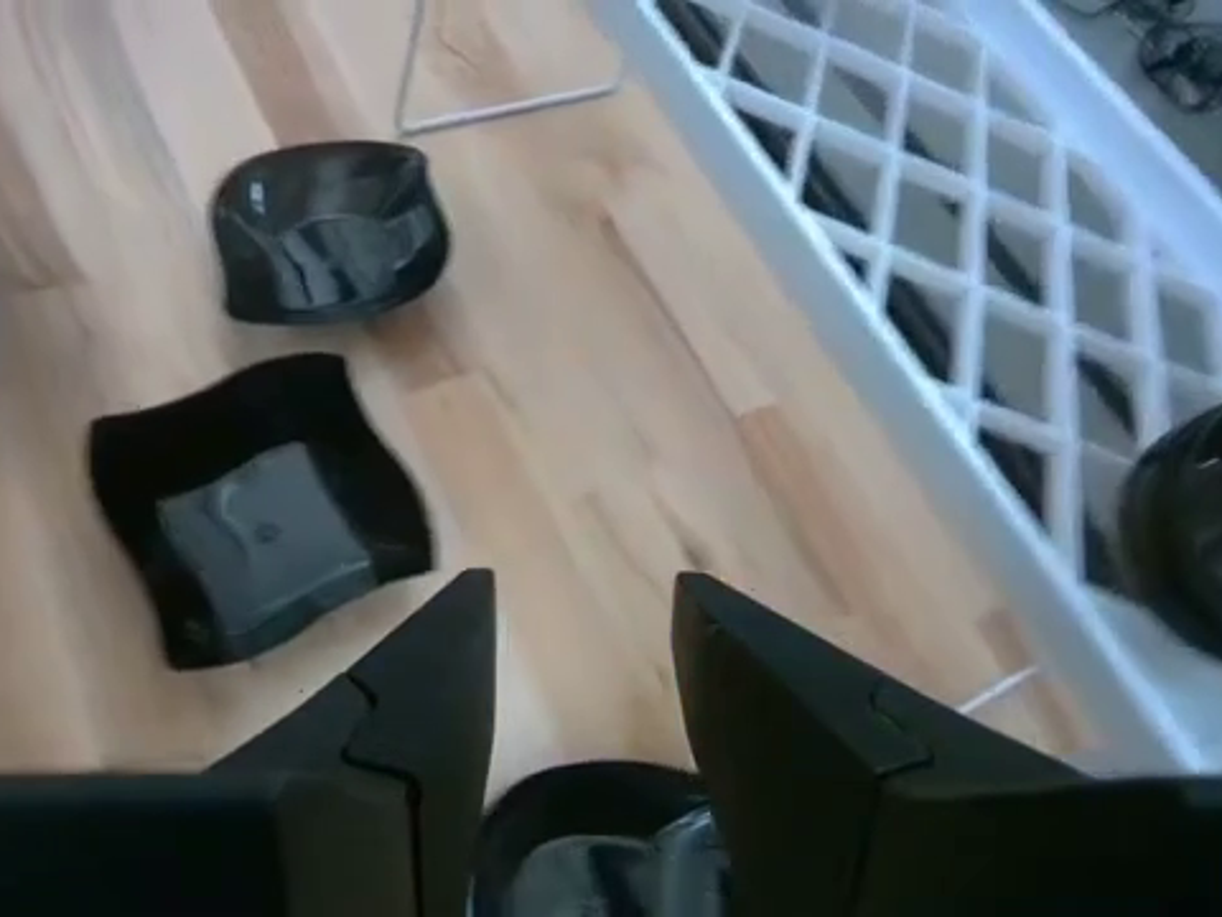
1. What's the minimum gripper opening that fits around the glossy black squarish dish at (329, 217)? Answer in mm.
About 87 mm.
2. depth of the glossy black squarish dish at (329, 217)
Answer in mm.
About 325 mm.
